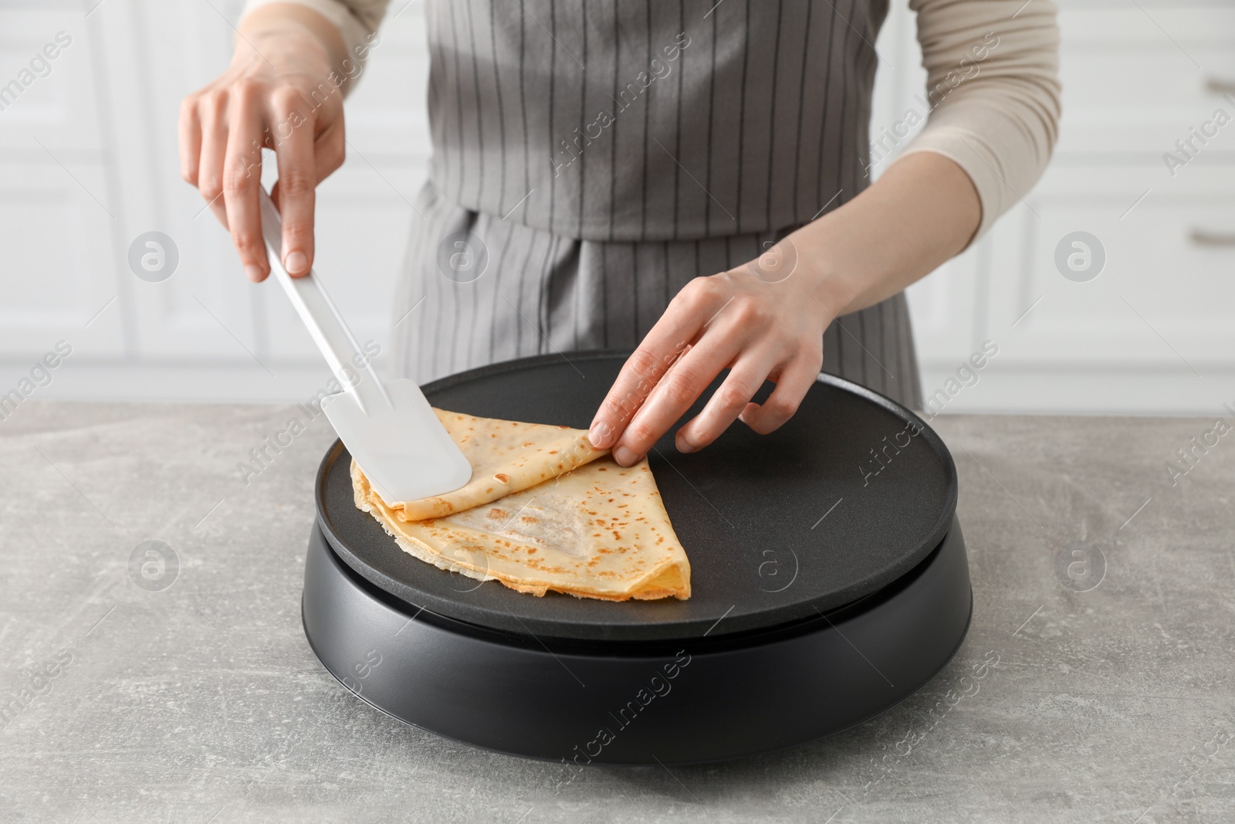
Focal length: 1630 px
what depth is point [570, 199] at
approx. 102.6 cm
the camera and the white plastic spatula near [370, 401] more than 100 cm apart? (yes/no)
no
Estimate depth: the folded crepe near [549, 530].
approx. 78.4 cm
